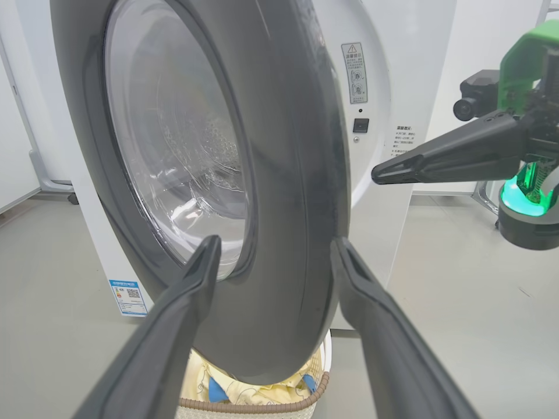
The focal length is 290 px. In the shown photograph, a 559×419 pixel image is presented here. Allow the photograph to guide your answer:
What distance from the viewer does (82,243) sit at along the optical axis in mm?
928

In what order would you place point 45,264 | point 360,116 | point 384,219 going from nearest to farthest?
point 360,116 < point 384,219 < point 45,264

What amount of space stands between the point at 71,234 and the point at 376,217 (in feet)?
3.322

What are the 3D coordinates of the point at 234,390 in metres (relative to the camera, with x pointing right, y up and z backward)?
(-0.071, -0.284, -0.452)

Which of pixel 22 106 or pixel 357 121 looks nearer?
pixel 357 121

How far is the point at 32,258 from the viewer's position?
858 millimetres

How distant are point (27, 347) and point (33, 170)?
0.830 meters

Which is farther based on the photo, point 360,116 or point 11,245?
point 11,245

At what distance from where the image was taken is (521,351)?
60.1 centimetres

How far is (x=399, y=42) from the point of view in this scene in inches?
13.73

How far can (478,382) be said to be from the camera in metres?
0.547

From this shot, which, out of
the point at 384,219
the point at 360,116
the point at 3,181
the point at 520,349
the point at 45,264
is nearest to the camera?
the point at 360,116

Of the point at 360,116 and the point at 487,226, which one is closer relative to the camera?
the point at 360,116

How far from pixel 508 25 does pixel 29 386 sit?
154.0 centimetres

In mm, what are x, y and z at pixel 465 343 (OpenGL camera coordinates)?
(400, -289, -620)

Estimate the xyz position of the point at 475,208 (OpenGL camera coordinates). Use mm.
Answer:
(778, 3, -1142)

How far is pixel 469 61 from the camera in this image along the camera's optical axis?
915 mm

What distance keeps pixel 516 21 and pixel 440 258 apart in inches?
30.48

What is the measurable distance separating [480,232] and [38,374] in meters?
1.281

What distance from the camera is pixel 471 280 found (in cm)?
79.1

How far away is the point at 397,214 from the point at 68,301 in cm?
79.8

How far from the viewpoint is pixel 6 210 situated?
1.022m

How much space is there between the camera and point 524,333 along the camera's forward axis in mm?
640
